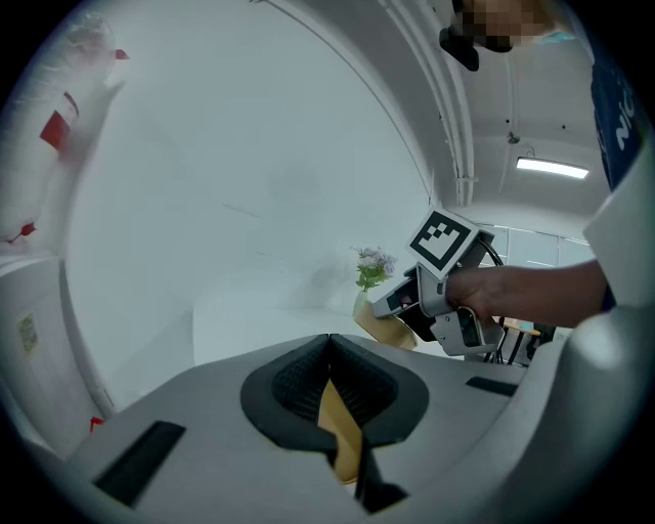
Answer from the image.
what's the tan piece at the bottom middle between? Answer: the black gripper jaws
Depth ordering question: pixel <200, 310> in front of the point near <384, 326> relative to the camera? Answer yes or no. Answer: no
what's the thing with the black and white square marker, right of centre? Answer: it's a grey and white hand-held gripper device that someone is holding.
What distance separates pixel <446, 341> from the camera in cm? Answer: 14.1 cm
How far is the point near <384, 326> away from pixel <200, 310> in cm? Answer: 46.8 cm
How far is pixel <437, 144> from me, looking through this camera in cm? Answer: 193.0 cm
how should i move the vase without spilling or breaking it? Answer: grip it gently around the body and keep it upright.
